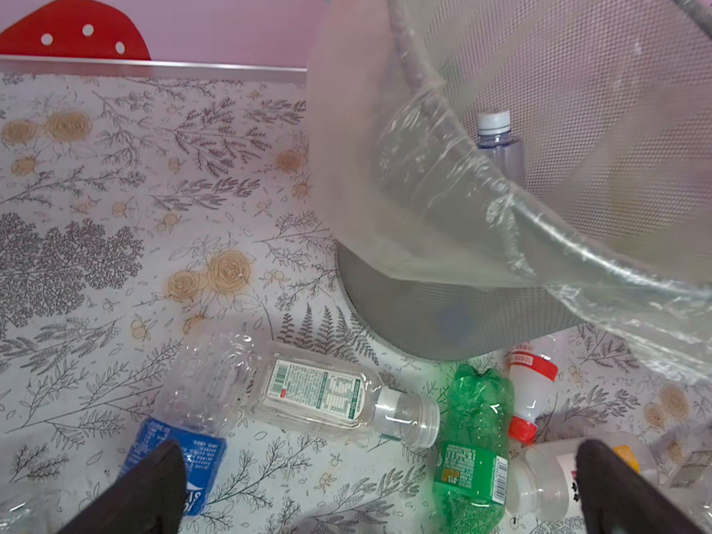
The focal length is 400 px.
Question: Would turning the camera to the right make the blue label seen at (204,449) drift toward the edge of the frame?
Answer: yes

Question: Which horizontal direction in the camera image points from the green bottle seen at (470,474) toward the blue label seen at (204,449): left or right?
Answer: left

Question: Which way, leftward or rightward in the camera's view, must the green bottle seen at (470,474) be slid to knock into the Pocari bottle seen at (196,414)?
Answer: leftward

